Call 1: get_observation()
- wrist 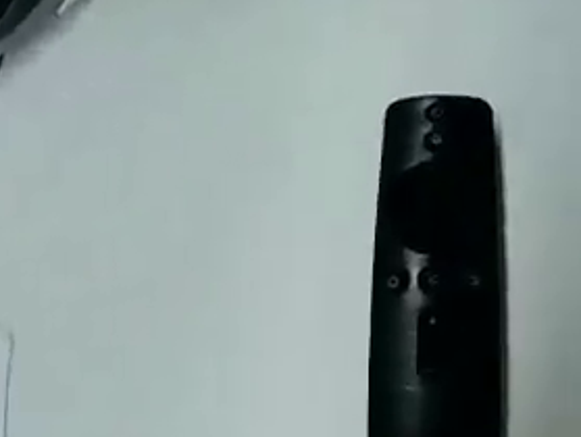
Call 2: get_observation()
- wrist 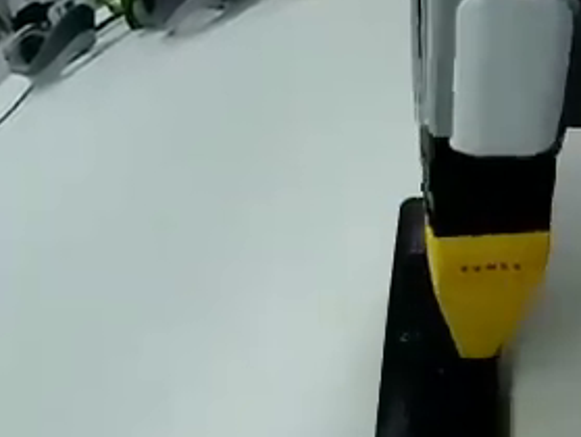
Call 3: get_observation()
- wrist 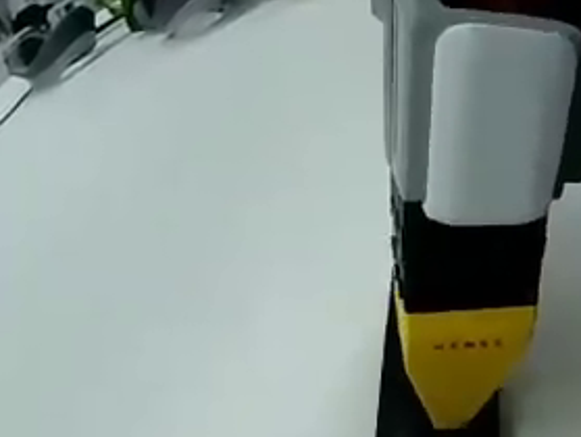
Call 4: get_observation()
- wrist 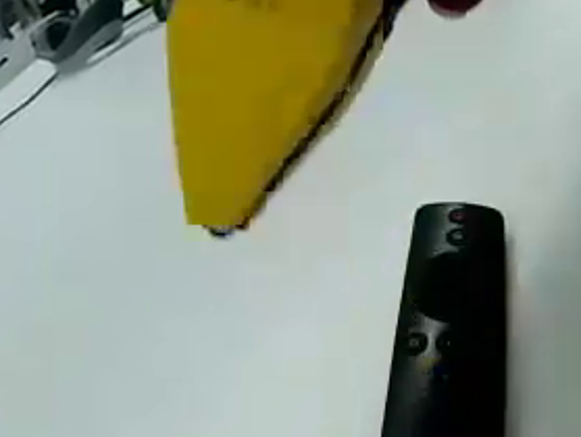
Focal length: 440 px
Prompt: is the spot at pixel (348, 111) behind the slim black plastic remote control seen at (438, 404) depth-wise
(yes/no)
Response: yes

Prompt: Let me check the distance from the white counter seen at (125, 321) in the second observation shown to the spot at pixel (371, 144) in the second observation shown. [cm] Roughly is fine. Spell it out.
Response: fifteen centimetres

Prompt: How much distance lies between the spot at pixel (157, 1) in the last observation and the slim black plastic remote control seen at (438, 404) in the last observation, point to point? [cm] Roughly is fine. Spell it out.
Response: sixty-two centimetres

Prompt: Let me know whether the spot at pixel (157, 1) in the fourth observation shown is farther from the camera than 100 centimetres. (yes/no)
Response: no

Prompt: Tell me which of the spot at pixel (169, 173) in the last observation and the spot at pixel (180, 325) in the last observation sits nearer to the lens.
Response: the spot at pixel (180, 325) in the last observation

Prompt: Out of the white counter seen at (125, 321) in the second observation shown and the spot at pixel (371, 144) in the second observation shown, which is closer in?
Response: the white counter seen at (125, 321) in the second observation shown

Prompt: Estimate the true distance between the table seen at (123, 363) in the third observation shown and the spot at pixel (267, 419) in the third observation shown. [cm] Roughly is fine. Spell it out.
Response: eight centimetres

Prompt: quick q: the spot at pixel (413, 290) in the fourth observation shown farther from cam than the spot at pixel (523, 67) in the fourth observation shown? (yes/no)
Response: no

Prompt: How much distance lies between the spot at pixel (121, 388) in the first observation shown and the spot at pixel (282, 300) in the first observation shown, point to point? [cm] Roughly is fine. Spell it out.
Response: eight centimetres

